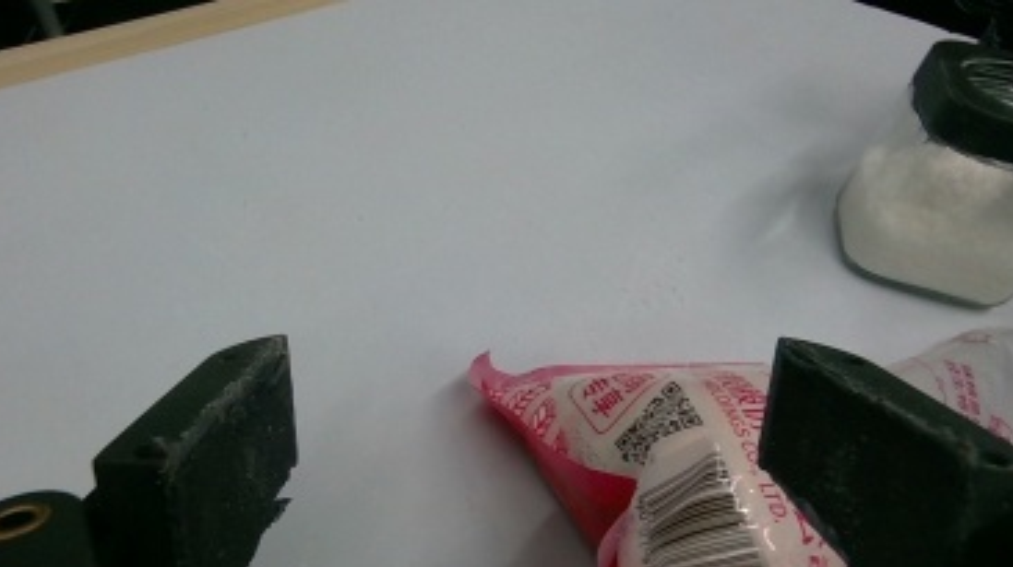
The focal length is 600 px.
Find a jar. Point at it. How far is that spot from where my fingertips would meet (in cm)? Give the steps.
Where the fingertips would meet: at (530, 366), depth: about 11.2 cm
Jar: at (950, 197), depth: about 23.7 cm
Forward = object depth - fingertip depth = 23.7 - 11.2 = 12.5 cm
Right of the fingertips: about 18.0 cm
Down from the fingertips: about -6.0 cm
Total distance = sqrt(forward^2 + right^2 + down^2) = sqrt(12.5^2 + 18.0^2 + (-6.0)^2) = 22.7 cm
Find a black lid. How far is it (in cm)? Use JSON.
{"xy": [986, 89], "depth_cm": 22.5}
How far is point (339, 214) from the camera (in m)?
0.269
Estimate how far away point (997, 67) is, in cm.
24.2
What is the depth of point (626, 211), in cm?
28.9
